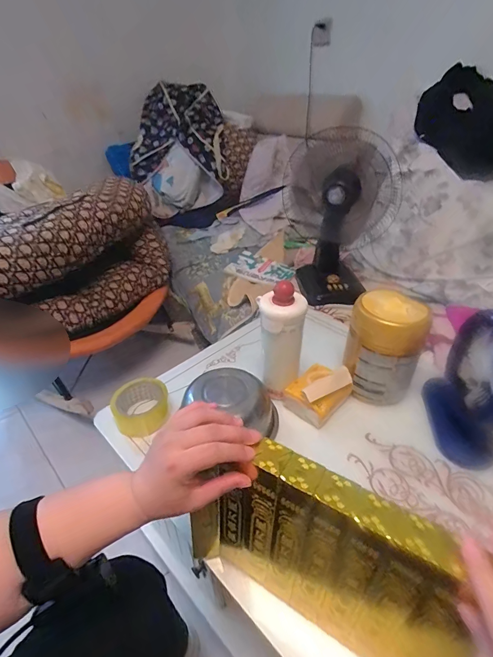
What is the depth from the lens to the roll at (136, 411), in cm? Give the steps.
Edges: (139, 378), (139, 438)
True size across the line of sight ≈ 11.0 cm
Size in pixels = 438 - 378 = 60 px
Focal length ≈ 350 px
Distance from the camera = focal length · true size / size in pixels = 350 · 11.0 / 60 = 64.2 cm
